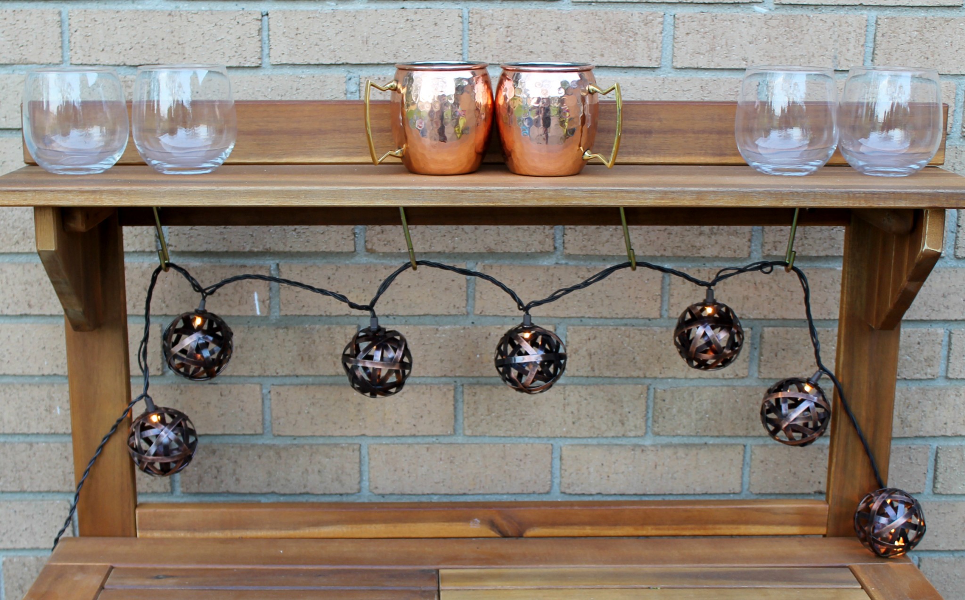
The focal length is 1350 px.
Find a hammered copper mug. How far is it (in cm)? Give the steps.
Pixel: (437, 116)
Opposite edges: (377, 164), (487, 65)
Apparent size = √((487 − 377)² + (164 − 65)²) = 148 px
Real size ≈ 12.9 cm
Distance from the camera = focal length × real size / apparent size = 1350 × 12.9 / 148 = 117.7 cm
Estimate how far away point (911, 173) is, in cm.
119.6
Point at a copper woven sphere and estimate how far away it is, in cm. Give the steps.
Pixel: (708, 335)
Opposite edges: (707, 291), (712, 369)
Apparent size = √((712 − 707)² + (369 − 291)²) = 78 px
Real size ≈ 7.4 cm
Distance from the camera = focal length × real size / apparent size = 1350 × 7.4 / 78 = 128.1 cm
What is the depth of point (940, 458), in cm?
145.0
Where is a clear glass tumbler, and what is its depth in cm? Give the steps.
Pixel: (184, 118)
Opposite edges: (173, 65), (195, 174)
Apparent size = √((195 − 173)² + (174 − 65)²) = 111 px
Real size ≈ 9.6 cm
Distance from the camera = focal length × real size / apparent size = 1350 × 9.6 / 111 = 116.8 cm
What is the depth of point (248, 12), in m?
1.33
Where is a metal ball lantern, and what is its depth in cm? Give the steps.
Pixel: (530, 358)
Opposite edges: (514, 327), (546, 389)
Apparent size = √((546 − 514)² + (389 − 327)²) = 70 px
Real size ≈ 6.4 cm
Distance from the camera = focal length × real size / apparent size = 1350 × 6.4 / 70 = 123.4 cm
